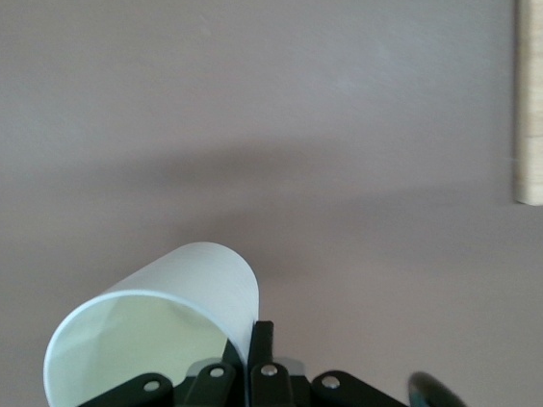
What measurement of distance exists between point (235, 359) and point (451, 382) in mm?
308

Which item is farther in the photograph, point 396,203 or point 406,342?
point 406,342

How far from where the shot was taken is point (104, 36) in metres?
0.302

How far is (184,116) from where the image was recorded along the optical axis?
1.023ft

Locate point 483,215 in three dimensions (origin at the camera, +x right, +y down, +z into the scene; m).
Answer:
(0.179, 0.010, 0.309)

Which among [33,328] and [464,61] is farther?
[33,328]

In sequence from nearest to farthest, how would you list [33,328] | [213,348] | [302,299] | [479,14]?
[213,348] → [479,14] → [302,299] → [33,328]

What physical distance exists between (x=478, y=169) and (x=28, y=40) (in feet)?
1.266

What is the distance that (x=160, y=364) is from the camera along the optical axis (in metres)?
0.166

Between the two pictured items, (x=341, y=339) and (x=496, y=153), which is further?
(x=341, y=339)

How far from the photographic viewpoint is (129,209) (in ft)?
1.098

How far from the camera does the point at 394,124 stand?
0.981 feet

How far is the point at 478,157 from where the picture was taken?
0.981ft

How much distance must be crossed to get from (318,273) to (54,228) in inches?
9.70

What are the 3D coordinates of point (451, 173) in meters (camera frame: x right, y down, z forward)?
(0.148, -0.025, 0.304)

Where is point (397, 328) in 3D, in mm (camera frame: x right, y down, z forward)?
(116, 115, 339)

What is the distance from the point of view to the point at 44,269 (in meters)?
0.356

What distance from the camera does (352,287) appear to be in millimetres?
334

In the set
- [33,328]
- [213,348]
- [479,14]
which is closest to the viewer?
[213,348]

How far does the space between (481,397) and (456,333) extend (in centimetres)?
7.4

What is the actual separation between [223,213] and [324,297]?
0.392ft

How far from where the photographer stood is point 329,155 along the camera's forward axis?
1.014 feet

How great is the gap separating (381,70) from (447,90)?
0.177 ft
